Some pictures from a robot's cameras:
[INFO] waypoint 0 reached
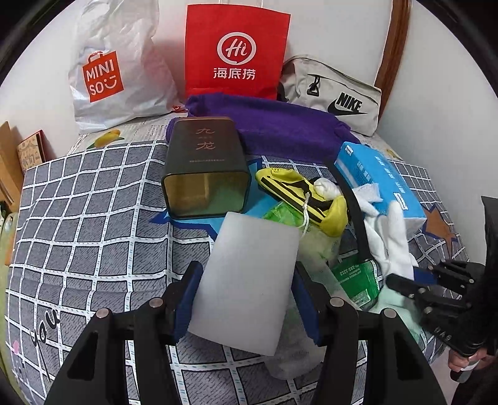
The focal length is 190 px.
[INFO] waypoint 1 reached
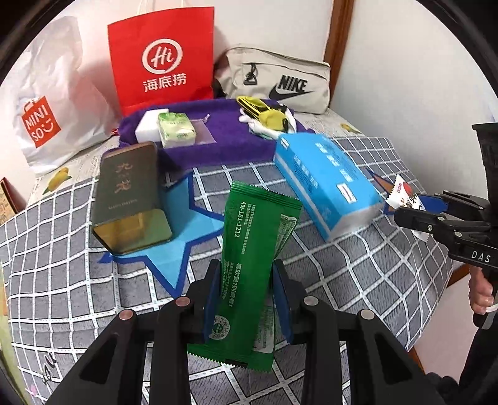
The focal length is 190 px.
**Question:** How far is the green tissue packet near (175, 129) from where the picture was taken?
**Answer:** The green tissue packet near (175, 129) sits about 10.7 inches away.

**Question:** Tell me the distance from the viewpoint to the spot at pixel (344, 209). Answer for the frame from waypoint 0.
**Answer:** It's 6.8 inches away.

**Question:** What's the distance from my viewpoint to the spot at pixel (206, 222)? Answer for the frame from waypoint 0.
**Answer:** 7.7 inches or so.

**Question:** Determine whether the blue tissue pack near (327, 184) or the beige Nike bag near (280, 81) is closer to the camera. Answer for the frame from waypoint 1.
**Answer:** That's the blue tissue pack.

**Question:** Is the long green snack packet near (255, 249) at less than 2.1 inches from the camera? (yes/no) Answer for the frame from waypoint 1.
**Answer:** No.

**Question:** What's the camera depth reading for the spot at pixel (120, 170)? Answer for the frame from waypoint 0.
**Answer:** About 8.6 inches from the camera.

